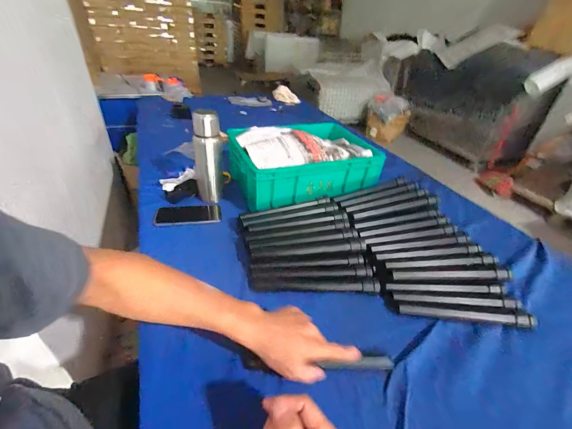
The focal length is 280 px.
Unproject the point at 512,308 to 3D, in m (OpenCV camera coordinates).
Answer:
(0.426, 0.177, 0.524)

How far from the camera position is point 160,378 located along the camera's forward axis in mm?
439

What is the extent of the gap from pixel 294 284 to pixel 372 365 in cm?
19.4

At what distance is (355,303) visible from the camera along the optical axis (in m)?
0.54

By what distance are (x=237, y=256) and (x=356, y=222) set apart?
296mm

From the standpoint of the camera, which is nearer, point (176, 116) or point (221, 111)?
point (176, 116)

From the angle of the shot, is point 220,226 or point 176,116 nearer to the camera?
point 220,226

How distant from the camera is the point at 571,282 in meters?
0.64

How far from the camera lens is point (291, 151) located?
30.19 inches

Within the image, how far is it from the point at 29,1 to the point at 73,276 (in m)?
0.47

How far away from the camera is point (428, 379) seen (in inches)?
16.53

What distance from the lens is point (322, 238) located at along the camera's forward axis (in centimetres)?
63.0

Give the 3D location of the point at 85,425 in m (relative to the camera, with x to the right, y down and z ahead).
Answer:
(-0.278, 0.292, 0.386)

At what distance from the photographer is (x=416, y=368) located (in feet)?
1.41

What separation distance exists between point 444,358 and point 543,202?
92.10 inches

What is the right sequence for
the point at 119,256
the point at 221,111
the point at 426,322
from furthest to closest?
the point at 221,111, the point at 426,322, the point at 119,256

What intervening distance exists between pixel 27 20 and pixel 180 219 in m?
0.45

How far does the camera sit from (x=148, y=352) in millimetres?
457

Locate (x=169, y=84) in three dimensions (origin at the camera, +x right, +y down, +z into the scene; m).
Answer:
(-0.670, -0.745, 1.600)

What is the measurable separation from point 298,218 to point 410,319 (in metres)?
0.32

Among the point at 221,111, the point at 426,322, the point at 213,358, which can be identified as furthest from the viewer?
the point at 221,111

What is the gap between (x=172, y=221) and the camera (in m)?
0.69
